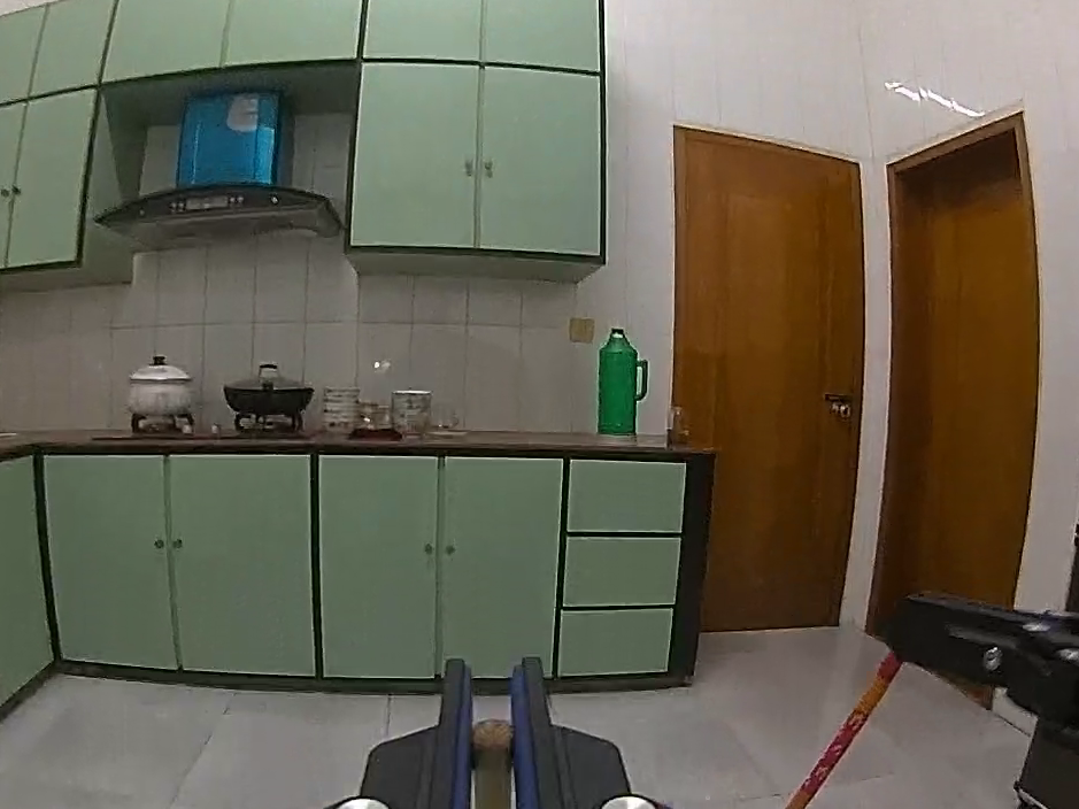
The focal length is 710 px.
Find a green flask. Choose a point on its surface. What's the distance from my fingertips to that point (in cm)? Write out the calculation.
Where the fingertips would meet: pixel (488, 680), depth ≈ 13.1 cm
Green flask: pixel (619, 371), depth ≈ 208.5 cm
Ahead = object depth − fingertip depth = 208.5 − 13.1 = 195.4 cm
Right of the fingertips ≈ 39.5 cm
Down from the fingertips ≈ -41.2 cm
Straight-line distance = √(ahead² + right² + down²) = √(195.4² + 39.5² + (-41.2)²) = 203.6 cm
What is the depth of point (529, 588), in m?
2.106
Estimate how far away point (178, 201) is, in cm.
190.0
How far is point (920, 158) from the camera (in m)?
2.183
